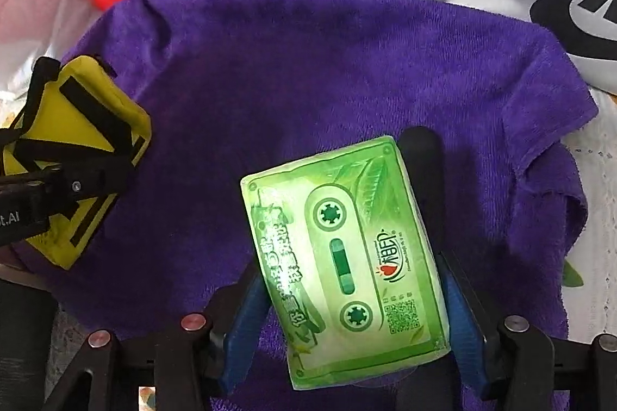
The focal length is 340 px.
(1) How far away from the viewer does the green tissue pack at pixel (340, 235) sit? I need it in cm. Round it. Spell it out.
Solution: ten centimetres
(2) Could a parallel gripper set to 2 centimetres close around the green tissue pack at pixel (340, 235)? True or false?
Solution: false
